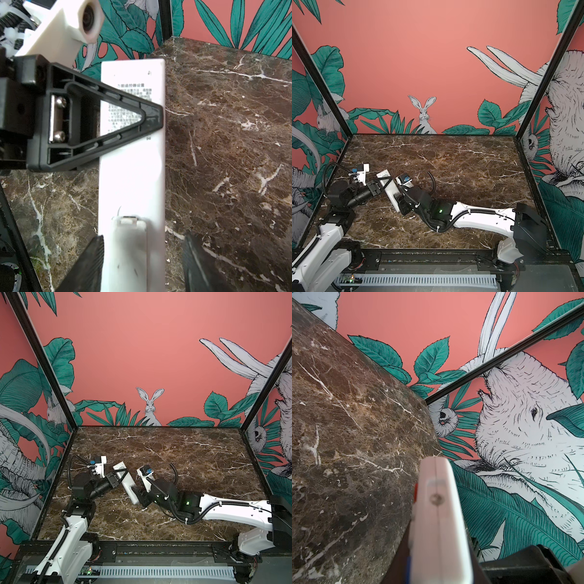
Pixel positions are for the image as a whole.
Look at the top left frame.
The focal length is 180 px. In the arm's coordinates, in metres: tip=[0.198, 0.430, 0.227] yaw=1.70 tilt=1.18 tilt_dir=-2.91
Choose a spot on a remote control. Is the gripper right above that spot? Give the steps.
Remote control: at (131, 177)
Spot straight below the gripper: (150, 256)
Gap right in the image ≈ -0.006 m
Gap up in the image ≈ 0.041 m
Image right, in the arm's axes = (cos(yaw), sin(yaw)) = (cos(1.70), sin(1.70)) = (-0.129, 0.992)
Image up, in the arm's axes = (-sin(yaw), cos(yaw)) = (-0.992, -0.129)
Move = gap right · image right + gap up · image up = -0.006 · (-0.129, 0.992) + 0.041 · (-0.992, -0.129) = (-0.040, -0.011) m
New position = tip + move = (0.198, 0.430) + (-0.040, -0.011) = (0.158, 0.419) m
Distance to move = √((-0.040)² + (-0.011)²) = 0.041 m
Lined up (within 0.02 m)? 0.041 ≥ 0.02, so no
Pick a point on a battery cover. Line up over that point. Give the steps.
Battery cover: at (129, 243)
Spot straight below the gripper: (150, 256)
Gap right in the image ≈ -0.012 m
Gap up in the image ≈ 0.007 m
Image right, in the arm's axes = (cos(yaw), sin(yaw)) = (cos(1.70), sin(1.70)) = (-0.129, 0.992)
Image up, in the arm's axes = (-sin(yaw), cos(yaw)) = (-0.992, -0.129)
Move = gap right · image right + gap up · image up = -0.012 · (-0.129, 0.992) + 0.007 · (-0.992, -0.129) = (-0.005, -0.013) m
New position = tip + move = (0.198, 0.430) + (-0.005, -0.013) = (0.193, 0.417) m
Distance to move = √((-0.005)² + (-0.013)²) = 0.014 m
Lined up to begin with (within 0.02 m)? 0.014 < 0.02, so yes
